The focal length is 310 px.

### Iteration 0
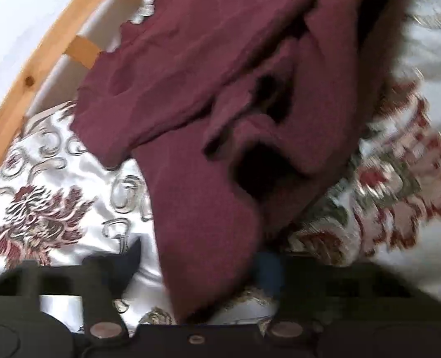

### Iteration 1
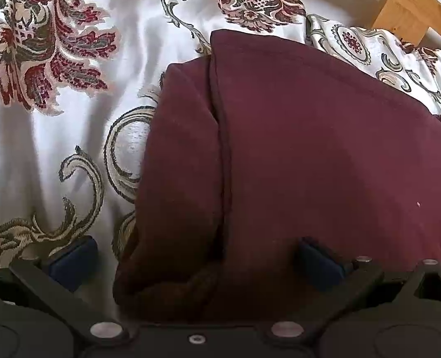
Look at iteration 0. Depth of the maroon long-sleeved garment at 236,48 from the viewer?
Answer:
24.1 cm
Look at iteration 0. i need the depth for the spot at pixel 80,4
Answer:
48.8 cm
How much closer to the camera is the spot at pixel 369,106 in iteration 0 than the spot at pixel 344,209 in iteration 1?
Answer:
5.4 cm
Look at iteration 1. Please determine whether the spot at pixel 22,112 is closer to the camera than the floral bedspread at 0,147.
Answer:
no
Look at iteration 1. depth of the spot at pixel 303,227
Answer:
17.1 cm
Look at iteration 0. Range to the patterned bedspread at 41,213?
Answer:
33.9 cm
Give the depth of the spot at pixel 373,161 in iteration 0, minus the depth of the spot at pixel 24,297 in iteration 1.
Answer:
5.7 cm
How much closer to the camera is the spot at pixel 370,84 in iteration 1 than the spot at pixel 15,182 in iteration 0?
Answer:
11.7 cm
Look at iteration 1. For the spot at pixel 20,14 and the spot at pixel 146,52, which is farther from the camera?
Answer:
the spot at pixel 146,52
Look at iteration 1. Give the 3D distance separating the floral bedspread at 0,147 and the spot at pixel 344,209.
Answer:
20.1 cm
